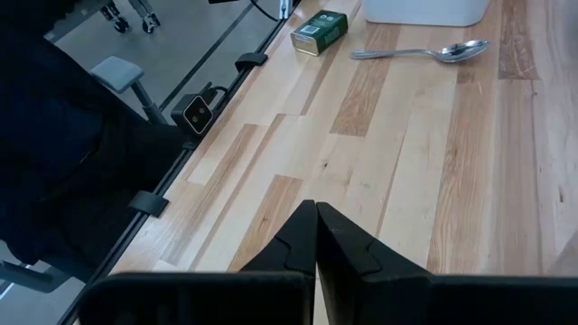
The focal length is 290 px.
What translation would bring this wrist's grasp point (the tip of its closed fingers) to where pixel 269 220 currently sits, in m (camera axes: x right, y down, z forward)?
(-0.032, 0.043, 0.210)

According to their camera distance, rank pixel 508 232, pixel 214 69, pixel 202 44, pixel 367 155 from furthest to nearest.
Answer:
pixel 202 44 > pixel 214 69 > pixel 367 155 > pixel 508 232

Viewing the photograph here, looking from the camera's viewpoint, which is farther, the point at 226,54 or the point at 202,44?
the point at 202,44

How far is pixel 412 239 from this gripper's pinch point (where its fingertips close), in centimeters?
19.3

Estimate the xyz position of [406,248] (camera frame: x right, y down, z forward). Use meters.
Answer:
(0.105, 0.076, 0.262)

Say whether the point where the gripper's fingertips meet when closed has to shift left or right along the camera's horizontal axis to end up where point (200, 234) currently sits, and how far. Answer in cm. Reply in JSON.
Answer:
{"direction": "left", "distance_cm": 11.1}

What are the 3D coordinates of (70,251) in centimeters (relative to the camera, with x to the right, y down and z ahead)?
(-45.5, 18.3, 60.7)

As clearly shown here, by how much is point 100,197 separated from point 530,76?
2.446 feet

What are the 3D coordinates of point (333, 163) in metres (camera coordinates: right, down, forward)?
(0.052, 0.000, 0.342)

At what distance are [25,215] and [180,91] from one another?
192.2 centimetres

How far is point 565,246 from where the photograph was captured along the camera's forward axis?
22.9 centimetres

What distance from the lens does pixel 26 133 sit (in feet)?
1.670

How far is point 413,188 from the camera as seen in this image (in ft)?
0.968

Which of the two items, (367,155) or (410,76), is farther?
(410,76)

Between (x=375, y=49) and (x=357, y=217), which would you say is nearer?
(x=357, y=217)

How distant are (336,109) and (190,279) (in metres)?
0.378

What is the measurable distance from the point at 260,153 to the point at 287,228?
31.0 centimetres

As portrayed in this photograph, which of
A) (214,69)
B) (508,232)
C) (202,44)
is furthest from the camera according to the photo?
(202,44)

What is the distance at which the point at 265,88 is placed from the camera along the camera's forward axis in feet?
1.541

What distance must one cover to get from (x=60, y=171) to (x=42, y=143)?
0.206 ft

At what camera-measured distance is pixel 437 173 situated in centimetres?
29.8

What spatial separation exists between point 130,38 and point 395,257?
4020mm

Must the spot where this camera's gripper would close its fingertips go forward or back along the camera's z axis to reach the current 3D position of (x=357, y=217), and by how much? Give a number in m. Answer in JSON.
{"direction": "forward", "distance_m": 0.184}

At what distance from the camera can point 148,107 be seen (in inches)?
40.62

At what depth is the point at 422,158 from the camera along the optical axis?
31.4 cm

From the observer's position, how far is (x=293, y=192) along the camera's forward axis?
1.091 feet

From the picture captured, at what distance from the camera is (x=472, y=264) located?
24.0 centimetres
